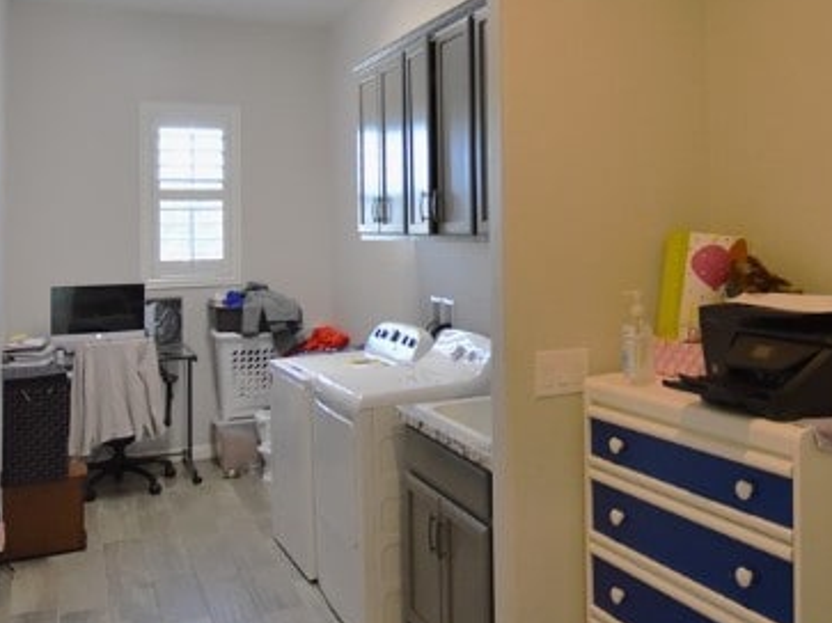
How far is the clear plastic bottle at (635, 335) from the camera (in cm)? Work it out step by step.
Opposite edges: (637, 291), (637, 381)
Physical span ≈ 23.1 cm
Span in pixels = 381 − 291 = 90 px
Focal length ≈ 840 px
Distance from the camera = focal length × physical span / span in pixels = 840 × 23.1 / 90 = 215.6 cm
